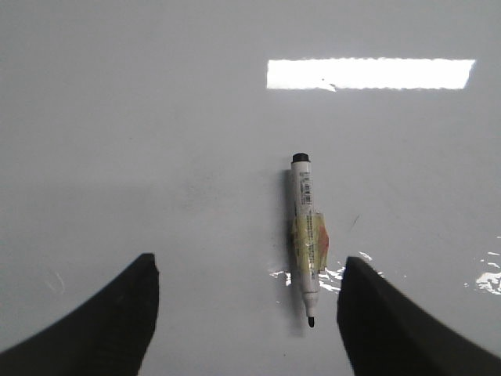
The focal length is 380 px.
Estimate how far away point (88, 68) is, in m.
0.328
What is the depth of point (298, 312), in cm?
30.9
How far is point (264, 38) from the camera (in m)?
0.344
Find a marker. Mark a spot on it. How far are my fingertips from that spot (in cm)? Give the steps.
Where the fingertips would meet: at (249, 282), depth ≈ 11.6 cm
Marker: at (310, 234), depth ≈ 29.3 cm
Ahead = object depth − fingertip depth = 29.3 − 11.6 = 17.7 cm
Right of the fingertips ≈ 4.5 cm
Down from the fingertips ≈ 1.4 cm
Total distance = √(ahead² + right² + down²) = √(17.7² + 4.5² + 1.4²) = 18.3 cm
